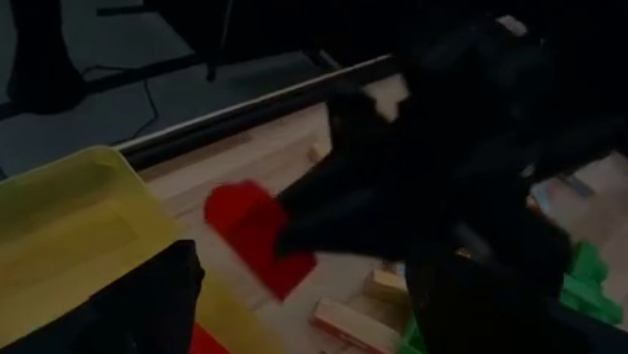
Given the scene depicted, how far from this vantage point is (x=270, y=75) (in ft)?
6.76

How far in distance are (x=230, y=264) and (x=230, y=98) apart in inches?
60.36

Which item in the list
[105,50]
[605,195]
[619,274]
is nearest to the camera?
[619,274]

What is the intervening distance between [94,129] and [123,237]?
1.33m

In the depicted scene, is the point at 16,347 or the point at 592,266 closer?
the point at 16,347

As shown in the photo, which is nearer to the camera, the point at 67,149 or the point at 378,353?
the point at 378,353

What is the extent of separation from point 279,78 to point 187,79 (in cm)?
40.7

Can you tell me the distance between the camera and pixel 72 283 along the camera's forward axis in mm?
362

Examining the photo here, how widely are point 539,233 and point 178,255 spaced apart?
15.6 centimetres

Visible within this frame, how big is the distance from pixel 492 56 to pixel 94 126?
1606mm

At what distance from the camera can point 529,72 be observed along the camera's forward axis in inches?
9.32

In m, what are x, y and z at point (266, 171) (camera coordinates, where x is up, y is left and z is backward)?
(0.005, 0.053, -0.508)

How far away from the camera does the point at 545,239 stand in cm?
19.6

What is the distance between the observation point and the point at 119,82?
1752 mm

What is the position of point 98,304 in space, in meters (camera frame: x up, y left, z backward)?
(-0.019, 0.033, -0.068)

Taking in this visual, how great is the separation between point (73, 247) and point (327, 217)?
10.16 inches

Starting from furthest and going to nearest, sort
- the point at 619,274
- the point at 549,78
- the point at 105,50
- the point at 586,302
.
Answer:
the point at 105,50, the point at 619,274, the point at 586,302, the point at 549,78

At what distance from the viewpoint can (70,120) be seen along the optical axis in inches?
61.37

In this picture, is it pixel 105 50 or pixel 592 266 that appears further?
pixel 105 50

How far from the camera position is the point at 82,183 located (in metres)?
0.39

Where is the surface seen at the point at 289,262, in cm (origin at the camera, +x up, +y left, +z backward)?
(-4.3, 1.3, -24.0)

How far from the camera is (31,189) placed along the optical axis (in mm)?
357

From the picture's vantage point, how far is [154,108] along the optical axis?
171.7 cm
